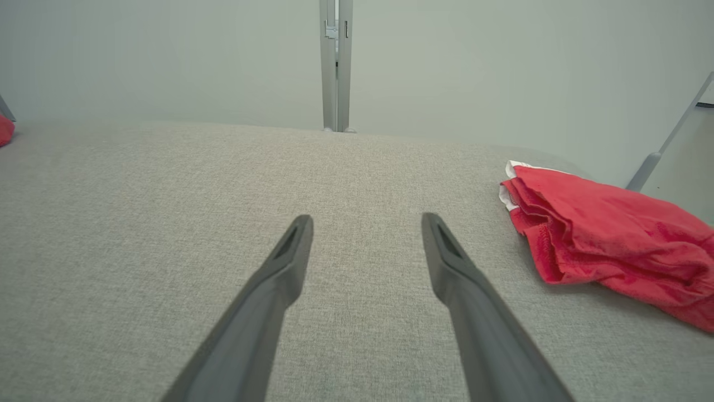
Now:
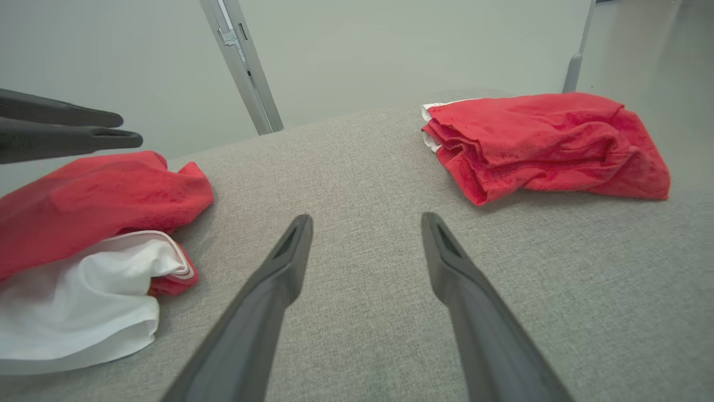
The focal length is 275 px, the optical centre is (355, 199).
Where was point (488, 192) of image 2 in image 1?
[565, 275]
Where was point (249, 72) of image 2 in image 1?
[337, 63]
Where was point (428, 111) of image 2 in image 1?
[514, 169]
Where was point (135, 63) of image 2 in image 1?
[239, 26]
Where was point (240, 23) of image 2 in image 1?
[346, 21]
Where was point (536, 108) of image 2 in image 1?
[630, 206]
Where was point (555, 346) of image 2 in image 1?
out of view
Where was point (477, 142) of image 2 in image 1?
[569, 222]
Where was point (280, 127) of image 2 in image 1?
[345, 126]
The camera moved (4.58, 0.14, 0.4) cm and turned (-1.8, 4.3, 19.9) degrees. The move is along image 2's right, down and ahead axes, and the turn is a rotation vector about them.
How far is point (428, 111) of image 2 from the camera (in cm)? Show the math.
Match in image 1: (514, 169)
Lens distortion: small
With the camera's turn undone = (514, 169) rotated by (1.8, -4.3, -19.9) degrees = (469, 114)
Parallax in x = 469 - 428 = 41 px
Pixels from centre = 469 - 355 = 114 px
Depth = (focal length · move right - pixels from centre · move ahead) / parallax = (275 · 4.58 - 114 · 0.4) / 41 = (1259.5 - 45.6) / 41 = 1213.9 / 41 = 29.6 cm
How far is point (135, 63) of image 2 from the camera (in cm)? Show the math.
Match in image 1: (239, 26)
Lens distortion: too large to triangulate
Estimated depth ≈ 57.6 cm
